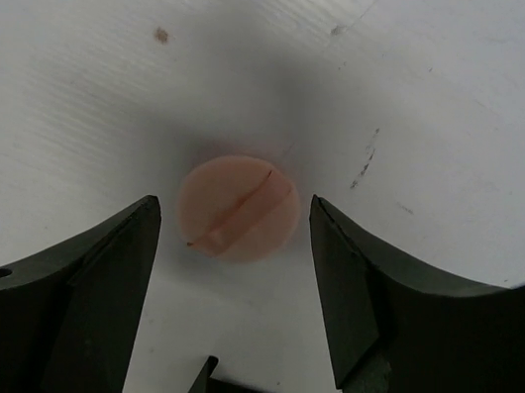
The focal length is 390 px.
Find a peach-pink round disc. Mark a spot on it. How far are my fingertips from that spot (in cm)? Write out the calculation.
Where the fingertips would meet: at (234, 204), depth: about 14.9 cm
Peach-pink round disc: at (238, 204), depth: about 18.1 cm
Forward = object depth - fingertip depth = 18.1 - 14.9 = 3.2 cm
Right of the fingertips: about 0.0 cm
Down from the fingertips: about 0.4 cm
Total distance = sqrt(forward^2 + right^2 + down^2) = sqrt(3.2^2 + 0.0^2 + 0.4^2) = 3.2 cm
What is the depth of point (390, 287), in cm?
6.7
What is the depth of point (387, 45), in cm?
16.7
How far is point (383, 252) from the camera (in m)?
0.091
